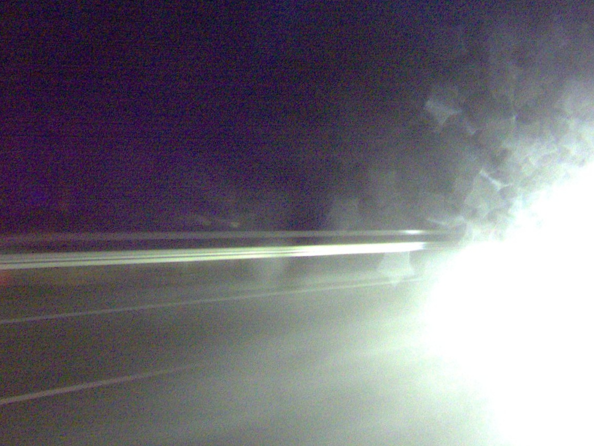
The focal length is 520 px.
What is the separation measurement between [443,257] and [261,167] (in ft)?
43.2

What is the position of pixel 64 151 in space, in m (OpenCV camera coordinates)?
(-12.10, -3.59, 28.41)

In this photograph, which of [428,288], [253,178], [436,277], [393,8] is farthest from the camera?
[253,178]

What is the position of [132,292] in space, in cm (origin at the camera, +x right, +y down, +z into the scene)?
(-328, 134, 1086)

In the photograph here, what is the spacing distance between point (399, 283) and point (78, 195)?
1749cm

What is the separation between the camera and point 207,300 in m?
9.62

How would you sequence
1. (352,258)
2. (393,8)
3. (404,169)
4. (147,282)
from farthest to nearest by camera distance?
(404,169)
(352,258)
(147,282)
(393,8)

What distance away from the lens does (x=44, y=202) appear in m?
24.4

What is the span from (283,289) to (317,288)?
0.77 meters

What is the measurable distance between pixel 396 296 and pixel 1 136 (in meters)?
18.8

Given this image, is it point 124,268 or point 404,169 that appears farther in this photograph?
point 404,169

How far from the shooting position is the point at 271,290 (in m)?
11.2

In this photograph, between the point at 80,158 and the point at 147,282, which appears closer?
the point at 147,282

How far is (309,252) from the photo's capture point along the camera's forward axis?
50.5ft

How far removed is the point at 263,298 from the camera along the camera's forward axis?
10.0m

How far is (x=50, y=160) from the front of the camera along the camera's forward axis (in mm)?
29699

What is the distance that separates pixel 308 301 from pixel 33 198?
18694mm

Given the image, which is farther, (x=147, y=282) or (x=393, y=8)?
(x=147, y=282)

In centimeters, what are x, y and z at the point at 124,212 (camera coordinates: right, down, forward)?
(-978, -59, 3064)

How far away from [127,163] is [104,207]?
40.8 feet

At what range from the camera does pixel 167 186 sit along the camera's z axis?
3125 cm

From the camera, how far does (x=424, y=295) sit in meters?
10.2

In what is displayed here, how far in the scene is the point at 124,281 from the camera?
41.5ft
